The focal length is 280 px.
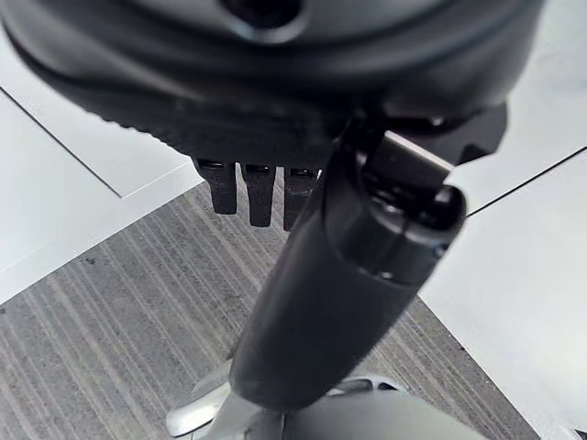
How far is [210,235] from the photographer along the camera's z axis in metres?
0.612

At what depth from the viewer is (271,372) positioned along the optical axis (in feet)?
0.253

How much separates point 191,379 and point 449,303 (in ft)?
1.856

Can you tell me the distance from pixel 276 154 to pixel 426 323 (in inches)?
26.01

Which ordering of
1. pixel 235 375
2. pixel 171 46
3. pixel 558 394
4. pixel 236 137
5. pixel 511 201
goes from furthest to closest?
pixel 558 394 → pixel 511 201 → pixel 235 375 → pixel 236 137 → pixel 171 46

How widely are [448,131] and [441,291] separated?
2.167 feet

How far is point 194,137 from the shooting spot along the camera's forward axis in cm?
6.4

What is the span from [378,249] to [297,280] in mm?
19

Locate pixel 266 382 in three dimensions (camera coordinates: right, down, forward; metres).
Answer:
(-0.011, 0.044, 0.080)

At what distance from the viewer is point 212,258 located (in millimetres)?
599

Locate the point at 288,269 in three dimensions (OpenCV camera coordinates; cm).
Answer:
(-0.4, 0.9, 6.2)

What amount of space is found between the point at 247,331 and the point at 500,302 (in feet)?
1.783

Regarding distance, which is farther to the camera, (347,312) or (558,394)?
(558,394)

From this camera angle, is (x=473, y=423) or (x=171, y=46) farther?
(x=473, y=423)

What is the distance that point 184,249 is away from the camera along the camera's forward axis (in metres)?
0.592

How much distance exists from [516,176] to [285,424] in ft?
1.157

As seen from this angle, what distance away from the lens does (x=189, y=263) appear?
587 millimetres

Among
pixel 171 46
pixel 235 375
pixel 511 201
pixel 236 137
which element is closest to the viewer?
pixel 171 46

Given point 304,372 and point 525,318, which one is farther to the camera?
point 525,318

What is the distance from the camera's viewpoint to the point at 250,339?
0.076 m

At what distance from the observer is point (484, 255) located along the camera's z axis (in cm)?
43.5

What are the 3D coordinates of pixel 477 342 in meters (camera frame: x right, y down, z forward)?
(0.380, 0.247, 0.615)

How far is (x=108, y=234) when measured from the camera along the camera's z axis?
0.599 meters
